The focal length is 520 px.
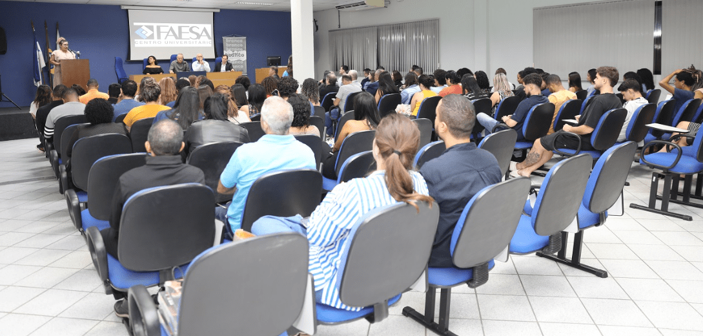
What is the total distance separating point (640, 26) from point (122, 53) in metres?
14.1

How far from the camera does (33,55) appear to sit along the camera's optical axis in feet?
47.8

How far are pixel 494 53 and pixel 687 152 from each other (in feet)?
27.1

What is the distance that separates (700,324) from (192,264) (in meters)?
2.71

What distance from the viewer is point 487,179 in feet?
7.88

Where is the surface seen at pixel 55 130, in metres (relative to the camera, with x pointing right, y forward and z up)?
(-3.17, 5.54, 0.40)

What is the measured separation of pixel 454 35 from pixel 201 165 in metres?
11.2

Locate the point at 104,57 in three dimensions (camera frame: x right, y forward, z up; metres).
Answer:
(-7.52, 15.72, 3.36)

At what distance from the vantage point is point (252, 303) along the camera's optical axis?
1.65m

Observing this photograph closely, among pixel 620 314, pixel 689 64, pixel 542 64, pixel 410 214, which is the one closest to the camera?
pixel 410 214

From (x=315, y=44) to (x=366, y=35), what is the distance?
3.13 meters

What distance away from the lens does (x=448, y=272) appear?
2.40 m

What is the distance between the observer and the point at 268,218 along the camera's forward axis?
2278 mm

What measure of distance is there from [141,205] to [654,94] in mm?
6890

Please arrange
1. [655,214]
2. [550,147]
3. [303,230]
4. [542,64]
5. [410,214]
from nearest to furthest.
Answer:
[410,214]
[303,230]
[655,214]
[550,147]
[542,64]

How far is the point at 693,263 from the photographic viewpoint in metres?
3.58

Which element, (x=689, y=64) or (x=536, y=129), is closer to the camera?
(x=536, y=129)

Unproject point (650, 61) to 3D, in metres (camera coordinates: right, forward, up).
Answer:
(5.62, 9.78, 2.01)

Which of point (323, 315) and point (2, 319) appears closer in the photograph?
point (323, 315)

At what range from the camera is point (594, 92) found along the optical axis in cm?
729

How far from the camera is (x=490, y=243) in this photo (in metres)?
2.35

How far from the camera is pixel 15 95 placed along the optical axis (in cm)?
1450

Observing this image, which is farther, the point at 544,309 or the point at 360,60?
the point at 360,60
